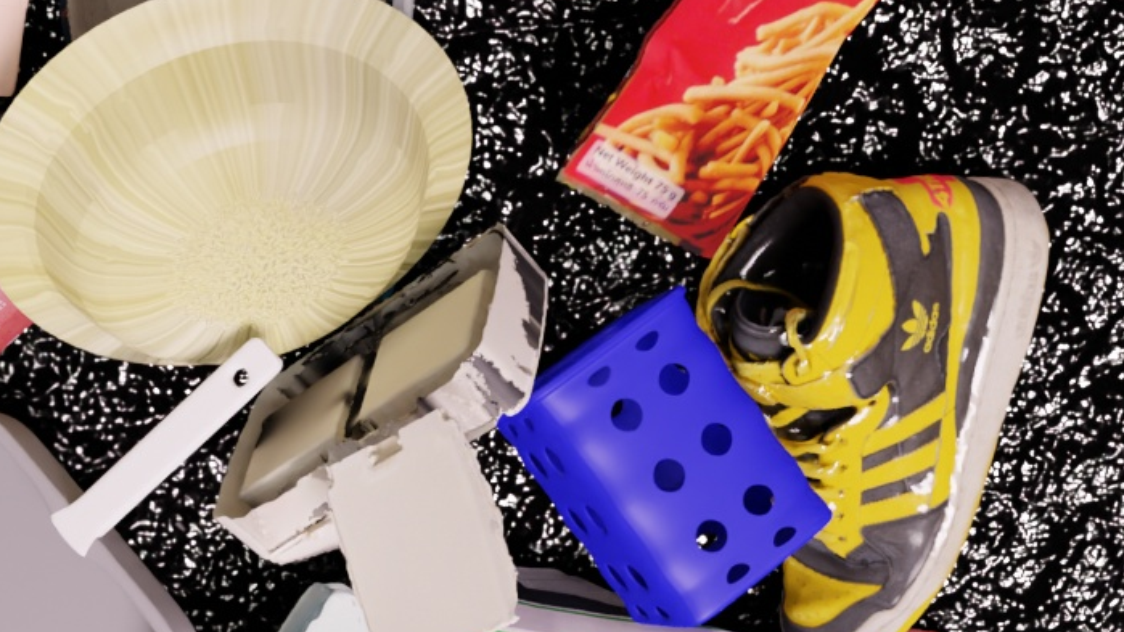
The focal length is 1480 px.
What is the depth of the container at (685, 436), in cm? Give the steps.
Edge pixels: (583, 343), (754, 585)
True size: about 12.4 cm
Size in pixels = sqrt((754 - 583)^2 + (585 - 343)^2) = 296 px
Depth = focal length * true size / size in pixels = 1480 * 12.4 / 296 = 62.0 cm
